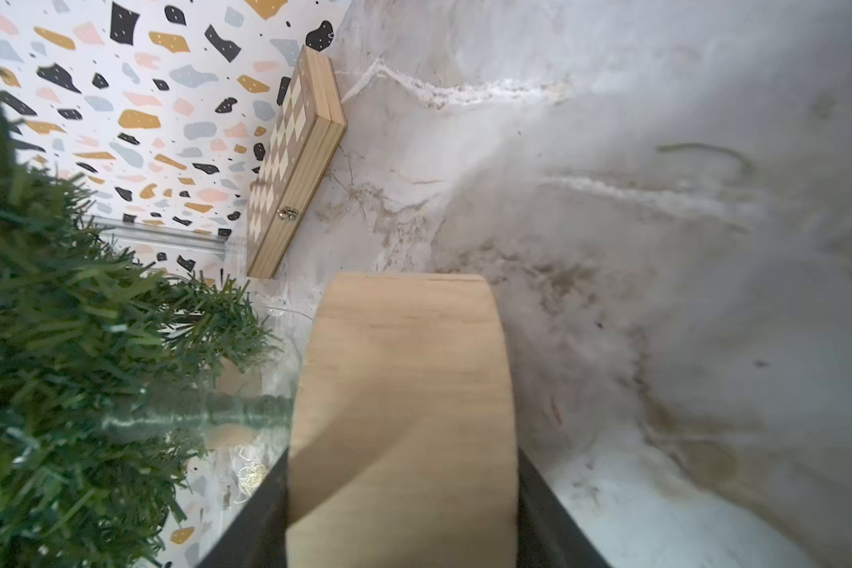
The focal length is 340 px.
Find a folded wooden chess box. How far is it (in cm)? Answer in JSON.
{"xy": [296, 163], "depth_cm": 33.1}
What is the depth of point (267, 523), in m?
0.066
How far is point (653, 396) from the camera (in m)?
0.103
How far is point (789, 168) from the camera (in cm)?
8.6
